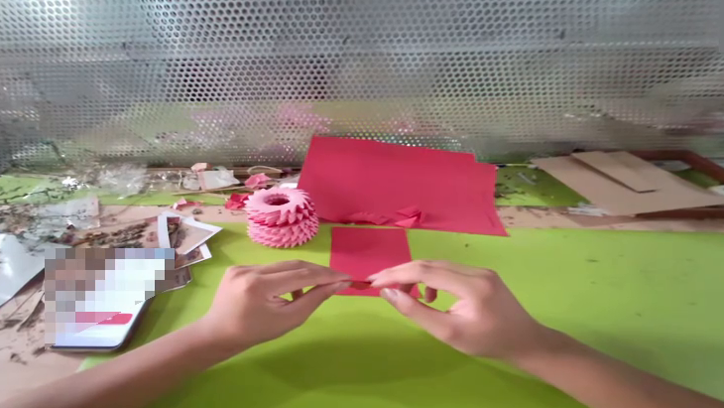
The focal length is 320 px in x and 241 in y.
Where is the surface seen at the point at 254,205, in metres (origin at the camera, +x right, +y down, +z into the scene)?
(-0.143, 0.002, 0.403)

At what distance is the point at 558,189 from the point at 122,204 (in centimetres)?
77.0

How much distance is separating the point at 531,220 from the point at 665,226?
0.609 ft

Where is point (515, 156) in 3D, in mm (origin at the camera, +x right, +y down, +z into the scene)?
(301, -122, 703)

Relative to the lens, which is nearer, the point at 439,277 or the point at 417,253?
the point at 439,277

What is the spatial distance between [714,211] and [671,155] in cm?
20.7

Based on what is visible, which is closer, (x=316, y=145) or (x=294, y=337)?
(x=294, y=337)

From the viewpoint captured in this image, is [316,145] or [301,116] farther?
[301,116]

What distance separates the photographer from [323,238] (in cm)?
44.4

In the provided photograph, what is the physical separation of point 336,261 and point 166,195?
14.67 inches

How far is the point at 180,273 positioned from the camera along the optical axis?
35.6 centimetres

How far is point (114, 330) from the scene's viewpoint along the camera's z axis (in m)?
0.268

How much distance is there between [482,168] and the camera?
603 mm

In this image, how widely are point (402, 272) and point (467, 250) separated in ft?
0.716

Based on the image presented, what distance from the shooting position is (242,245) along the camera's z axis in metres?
0.414

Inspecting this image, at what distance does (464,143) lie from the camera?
0.783m

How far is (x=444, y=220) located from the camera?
512 millimetres

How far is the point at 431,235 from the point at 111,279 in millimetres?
427

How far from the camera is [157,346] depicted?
0.720 feet

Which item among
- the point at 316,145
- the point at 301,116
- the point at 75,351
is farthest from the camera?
the point at 301,116

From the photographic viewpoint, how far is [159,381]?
0.659 ft

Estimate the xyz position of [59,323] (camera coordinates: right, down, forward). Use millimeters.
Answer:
(-309, 161, 266)

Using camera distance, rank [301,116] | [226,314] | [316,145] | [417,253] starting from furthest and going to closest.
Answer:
1. [301,116]
2. [316,145]
3. [417,253]
4. [226,314]
